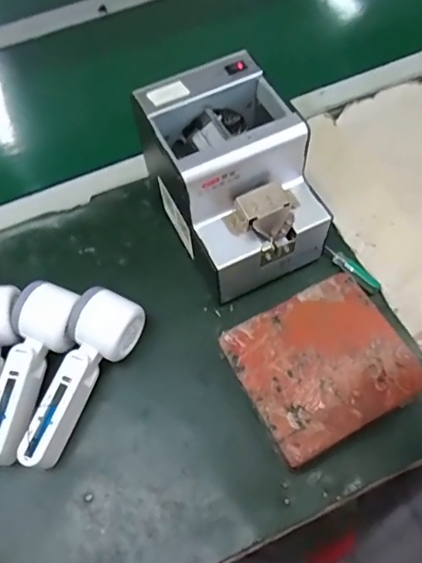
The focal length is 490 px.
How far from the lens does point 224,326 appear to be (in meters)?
0.509

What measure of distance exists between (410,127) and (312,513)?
46.3 centimetres

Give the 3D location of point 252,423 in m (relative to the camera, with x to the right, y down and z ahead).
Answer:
(0.039, 0.133, 0.464)

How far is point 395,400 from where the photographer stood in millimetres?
424

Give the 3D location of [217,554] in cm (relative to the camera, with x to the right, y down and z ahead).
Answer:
(0.5, 22.5, 41.0)

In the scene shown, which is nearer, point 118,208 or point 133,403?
point 133,403

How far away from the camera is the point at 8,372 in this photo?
1.479 ft

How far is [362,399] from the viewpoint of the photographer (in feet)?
1.394

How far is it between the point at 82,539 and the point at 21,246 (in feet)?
1.023

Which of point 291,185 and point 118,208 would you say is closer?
point 291,185

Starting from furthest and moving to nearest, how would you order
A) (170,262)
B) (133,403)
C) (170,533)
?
(170,262)
(133,403)
(170,533)

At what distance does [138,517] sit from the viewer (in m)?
0.428

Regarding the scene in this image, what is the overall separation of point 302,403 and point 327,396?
2.3cm

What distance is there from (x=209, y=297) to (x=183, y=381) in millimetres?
90

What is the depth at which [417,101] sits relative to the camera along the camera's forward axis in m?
0.637

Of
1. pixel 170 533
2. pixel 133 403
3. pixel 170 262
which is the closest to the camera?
pixel 170 533

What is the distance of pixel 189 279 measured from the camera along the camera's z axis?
1.731 feet

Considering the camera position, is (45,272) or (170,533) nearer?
(170,533)

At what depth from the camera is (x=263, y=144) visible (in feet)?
1.404

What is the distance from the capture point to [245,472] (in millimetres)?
442

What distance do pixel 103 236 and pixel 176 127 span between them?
0.515ft

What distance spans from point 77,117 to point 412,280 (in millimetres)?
746

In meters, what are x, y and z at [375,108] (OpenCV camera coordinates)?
(0.210, -0.221, 0.624)
